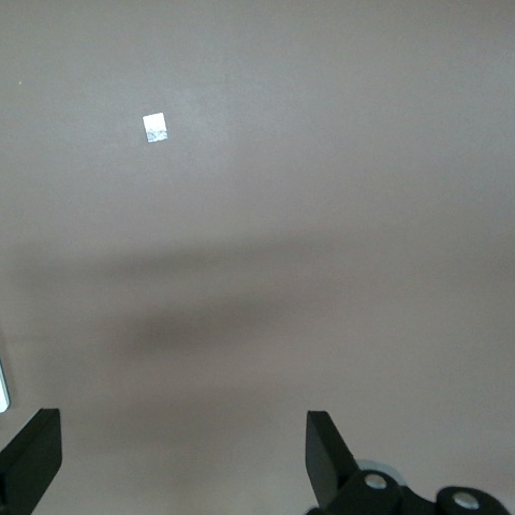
Which way, and how far, should the hand shift sideways to be centered on the small white tag, in cm? Reply in plain English.
=> Relative to the jaws, the side-to-side position of the small white tag is 5.7 centimetres left.
tell me up or down in the wrist image to point at the small white tag
Reply in plain English.
=> In image space, the end effector points at the small white tag after moving up.
